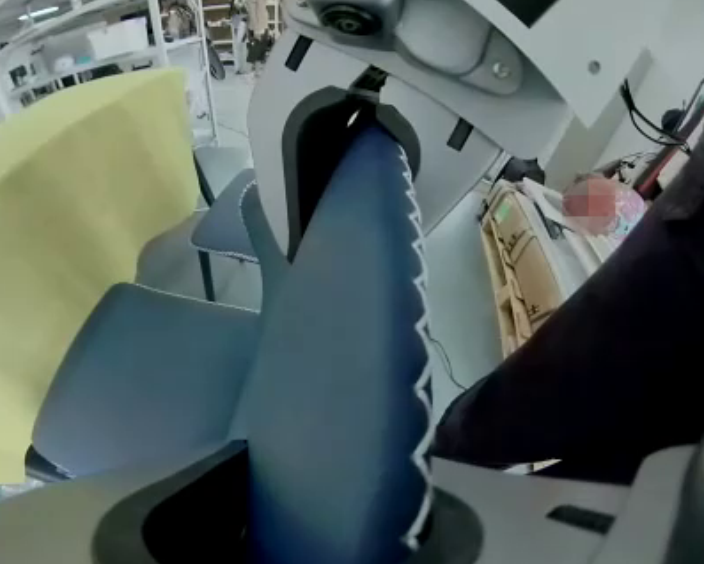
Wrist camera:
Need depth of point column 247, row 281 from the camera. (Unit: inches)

44.5 in

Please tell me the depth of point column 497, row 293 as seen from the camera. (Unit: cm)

131.6 cm

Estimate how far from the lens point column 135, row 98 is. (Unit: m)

0.460 m

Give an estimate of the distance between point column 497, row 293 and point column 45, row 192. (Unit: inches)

64.9 in

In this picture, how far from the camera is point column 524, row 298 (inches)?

45.6 in

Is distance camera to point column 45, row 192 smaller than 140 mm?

no

